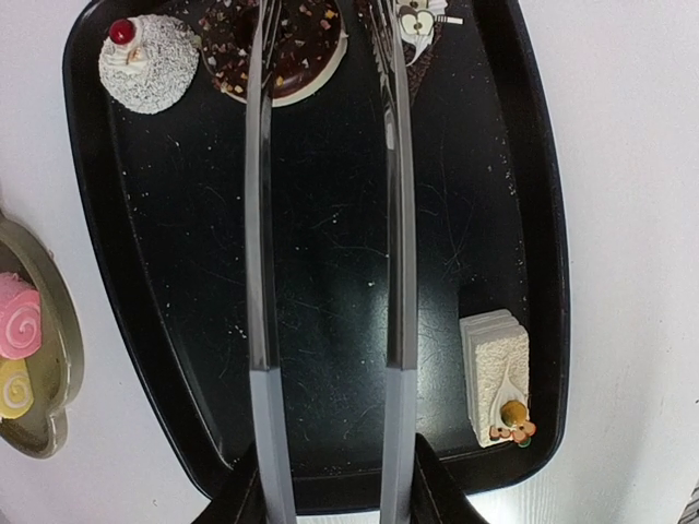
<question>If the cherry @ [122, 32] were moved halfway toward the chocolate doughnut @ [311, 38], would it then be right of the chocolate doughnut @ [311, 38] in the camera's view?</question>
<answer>no</answer>
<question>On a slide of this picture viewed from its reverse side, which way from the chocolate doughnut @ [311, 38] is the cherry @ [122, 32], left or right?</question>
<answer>right</answer>
